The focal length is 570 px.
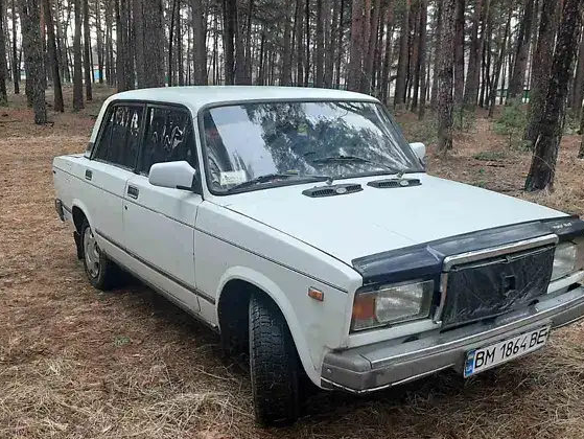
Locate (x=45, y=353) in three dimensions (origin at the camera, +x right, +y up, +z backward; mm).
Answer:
(-1677, -914, -3997)

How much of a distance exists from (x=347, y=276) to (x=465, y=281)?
628 millimetres

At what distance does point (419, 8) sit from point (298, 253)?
93.4 feet

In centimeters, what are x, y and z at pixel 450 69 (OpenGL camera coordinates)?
(358, 337, -1259)

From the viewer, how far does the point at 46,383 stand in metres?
3.58

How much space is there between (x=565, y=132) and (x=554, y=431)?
17.4m

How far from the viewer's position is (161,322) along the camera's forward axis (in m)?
4.54

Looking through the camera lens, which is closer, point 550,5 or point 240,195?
point 240,195

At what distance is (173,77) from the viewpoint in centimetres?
4314

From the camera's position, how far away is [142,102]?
4554mm

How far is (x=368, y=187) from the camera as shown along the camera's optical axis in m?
3.53

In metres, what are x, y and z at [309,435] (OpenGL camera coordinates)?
(0.09, -1.11, -2.95)

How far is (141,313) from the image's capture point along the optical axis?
4733 mm

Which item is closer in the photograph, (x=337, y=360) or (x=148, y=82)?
(x=337, y=360)

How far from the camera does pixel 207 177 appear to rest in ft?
11.4

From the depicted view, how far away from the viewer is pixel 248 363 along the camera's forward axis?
3757mm

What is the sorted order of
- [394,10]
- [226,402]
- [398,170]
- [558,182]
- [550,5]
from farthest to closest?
[394,10] → [550,5] → [558,182] → [398,170] → [226,402]

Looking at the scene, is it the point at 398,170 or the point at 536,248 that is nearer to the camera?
the point at 536,248

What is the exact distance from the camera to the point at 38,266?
5.99 metres

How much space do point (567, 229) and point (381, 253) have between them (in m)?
1.25

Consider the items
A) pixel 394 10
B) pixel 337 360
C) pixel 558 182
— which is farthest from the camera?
pixel 394 10

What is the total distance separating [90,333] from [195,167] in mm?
1673

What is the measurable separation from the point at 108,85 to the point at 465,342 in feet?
158
